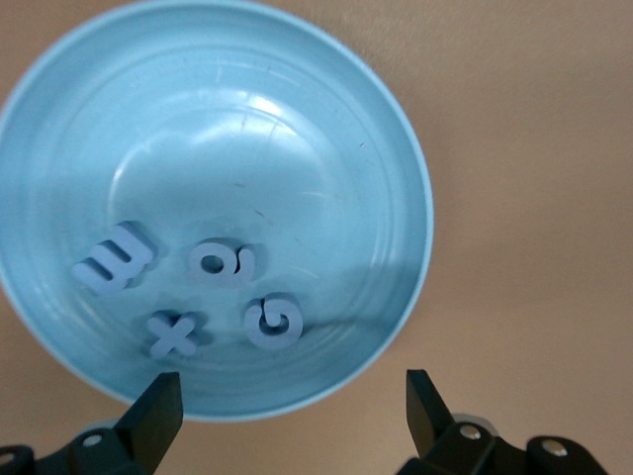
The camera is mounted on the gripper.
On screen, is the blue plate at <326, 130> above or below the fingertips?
above
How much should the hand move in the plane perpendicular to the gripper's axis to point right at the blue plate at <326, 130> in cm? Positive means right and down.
(1.5, -10.9)
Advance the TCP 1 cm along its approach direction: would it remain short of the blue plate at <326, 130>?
yes
